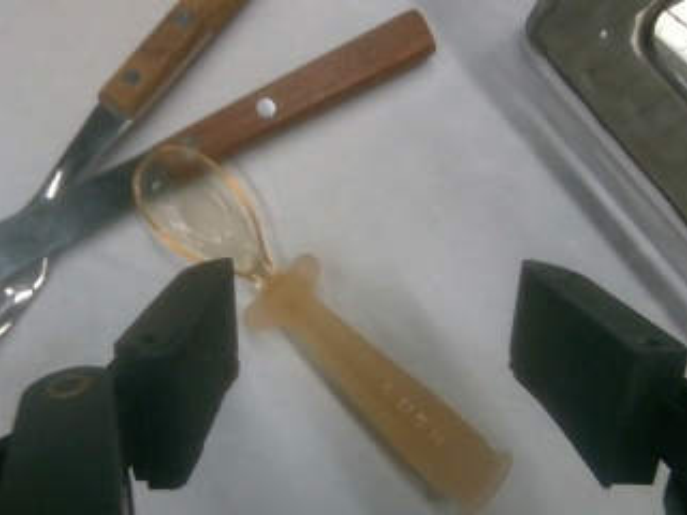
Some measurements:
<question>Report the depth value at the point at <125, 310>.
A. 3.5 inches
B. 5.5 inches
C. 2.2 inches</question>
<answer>B</answer>
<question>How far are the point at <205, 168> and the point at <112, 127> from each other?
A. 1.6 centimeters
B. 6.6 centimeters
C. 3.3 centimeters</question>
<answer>C</answer>
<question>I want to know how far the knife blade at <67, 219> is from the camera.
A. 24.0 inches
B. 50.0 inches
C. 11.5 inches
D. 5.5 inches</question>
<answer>D</answer>
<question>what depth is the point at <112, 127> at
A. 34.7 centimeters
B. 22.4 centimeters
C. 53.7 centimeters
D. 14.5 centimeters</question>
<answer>D</answer>
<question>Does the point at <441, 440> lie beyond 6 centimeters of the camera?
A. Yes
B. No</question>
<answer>A</answer>
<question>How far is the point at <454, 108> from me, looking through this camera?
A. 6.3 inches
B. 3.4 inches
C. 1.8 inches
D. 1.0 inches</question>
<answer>A</answer>
